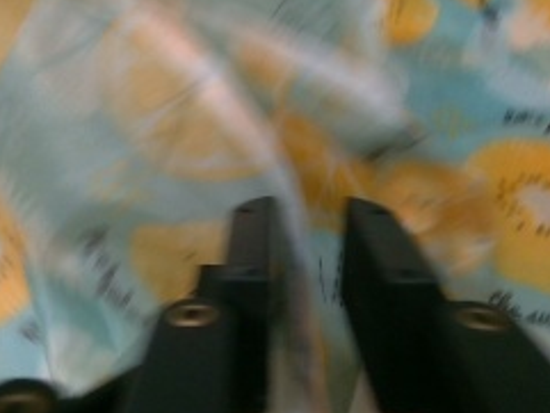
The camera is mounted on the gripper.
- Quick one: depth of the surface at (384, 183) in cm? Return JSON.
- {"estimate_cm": 14.8}
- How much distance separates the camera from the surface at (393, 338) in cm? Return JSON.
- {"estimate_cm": 7.4}
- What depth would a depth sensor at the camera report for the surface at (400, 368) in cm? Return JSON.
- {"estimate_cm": 7.4}
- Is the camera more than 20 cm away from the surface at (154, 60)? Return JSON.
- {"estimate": false}
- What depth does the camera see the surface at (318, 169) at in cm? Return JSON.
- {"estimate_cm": 14.4}
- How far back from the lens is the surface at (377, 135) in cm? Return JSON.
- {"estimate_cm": 14.8}
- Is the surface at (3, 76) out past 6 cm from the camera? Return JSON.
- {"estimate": true}
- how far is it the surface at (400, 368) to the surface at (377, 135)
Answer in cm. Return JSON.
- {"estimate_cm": 8.7}
